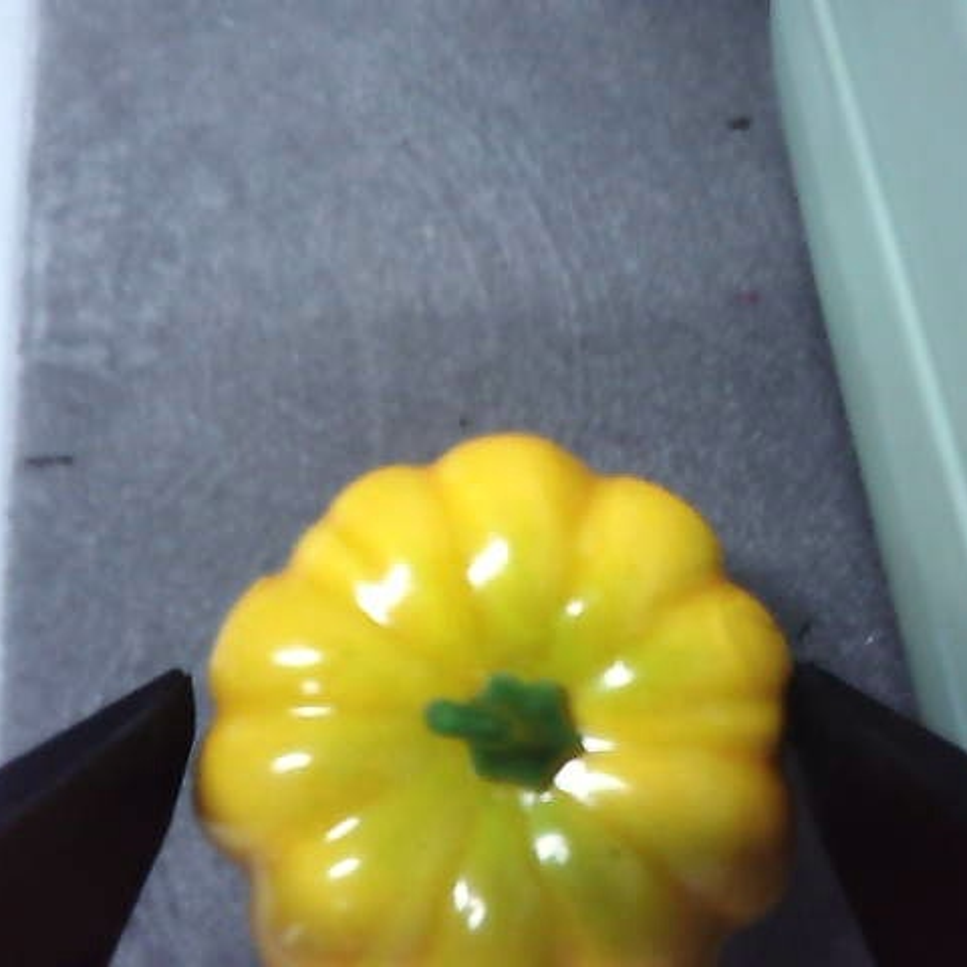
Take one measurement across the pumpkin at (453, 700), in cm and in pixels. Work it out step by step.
Real size ≈ 6.9 cm
Endpoints: (215, 698), (781, 704)
Size in pixels = sqrt((781 - 215)^2 + (704 - 698)^2) = 566 px
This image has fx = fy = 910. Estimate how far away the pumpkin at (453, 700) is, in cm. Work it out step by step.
Depth = focal length * real size / size in pixels = 910 * 6.9 / 566 = 11.1 cm
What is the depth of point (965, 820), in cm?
8.3
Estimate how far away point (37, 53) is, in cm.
20.3
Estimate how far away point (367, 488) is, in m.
0.119
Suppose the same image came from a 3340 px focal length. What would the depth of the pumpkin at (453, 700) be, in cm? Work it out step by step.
Depth = focal length * real size / size in pixels = 3340 * 6.9 / 566 = 40.7 cm
